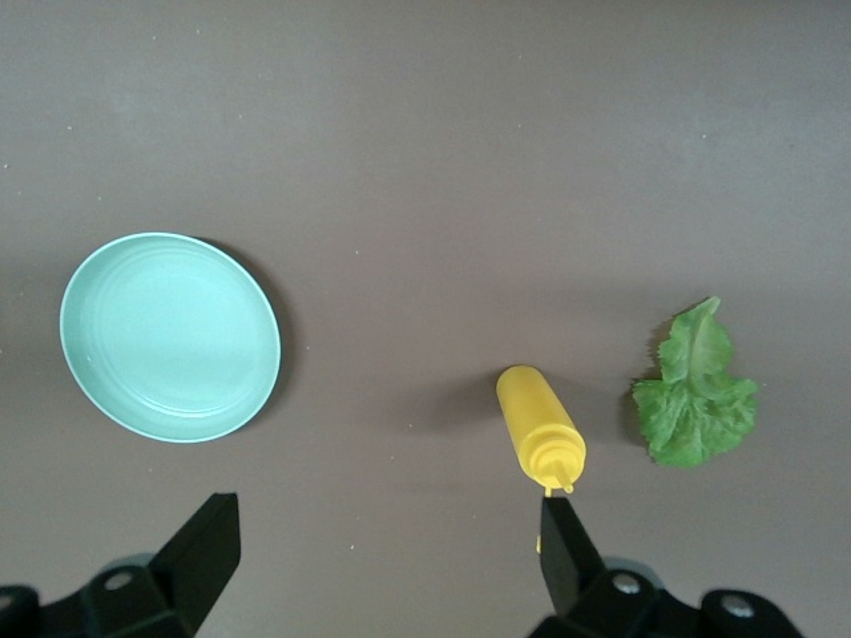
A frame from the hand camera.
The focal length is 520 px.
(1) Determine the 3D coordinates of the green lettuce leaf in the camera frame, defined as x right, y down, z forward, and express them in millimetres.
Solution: (257, 87, 491)
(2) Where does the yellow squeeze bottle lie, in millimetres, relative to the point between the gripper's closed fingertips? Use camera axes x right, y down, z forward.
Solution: (93, 23, 189)
